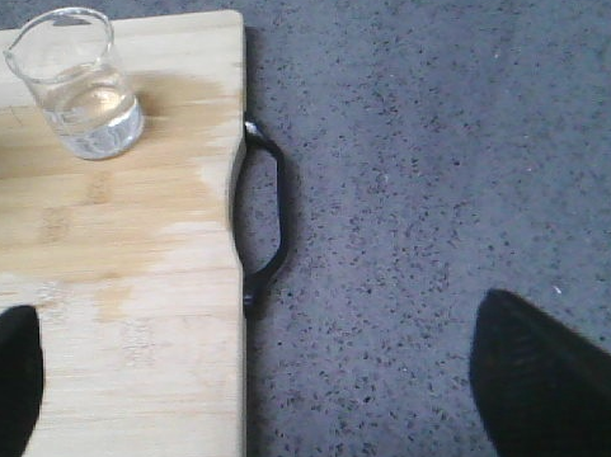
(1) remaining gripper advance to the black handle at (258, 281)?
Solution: approximately 5.4 inches
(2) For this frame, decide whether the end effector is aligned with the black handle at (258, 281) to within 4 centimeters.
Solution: no
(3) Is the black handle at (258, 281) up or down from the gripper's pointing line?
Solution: down
